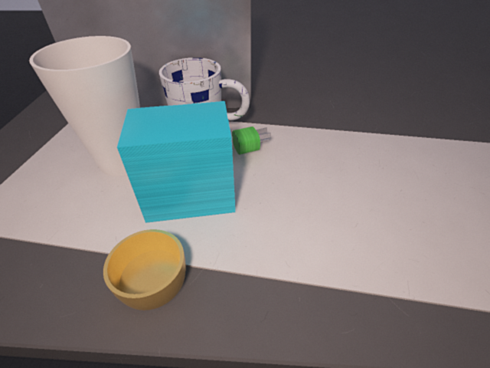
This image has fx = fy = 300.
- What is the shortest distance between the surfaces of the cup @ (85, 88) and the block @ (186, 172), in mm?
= 19
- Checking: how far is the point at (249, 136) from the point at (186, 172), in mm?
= 127
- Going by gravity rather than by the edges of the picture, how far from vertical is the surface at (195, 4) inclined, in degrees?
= 0
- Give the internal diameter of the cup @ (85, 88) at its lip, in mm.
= 85
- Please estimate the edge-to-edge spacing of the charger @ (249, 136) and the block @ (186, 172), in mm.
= 33
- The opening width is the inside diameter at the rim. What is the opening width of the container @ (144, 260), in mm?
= 57
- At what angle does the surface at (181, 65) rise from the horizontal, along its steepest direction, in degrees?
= 88
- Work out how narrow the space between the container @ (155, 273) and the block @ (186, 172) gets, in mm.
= 32
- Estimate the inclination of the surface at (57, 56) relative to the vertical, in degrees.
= 5
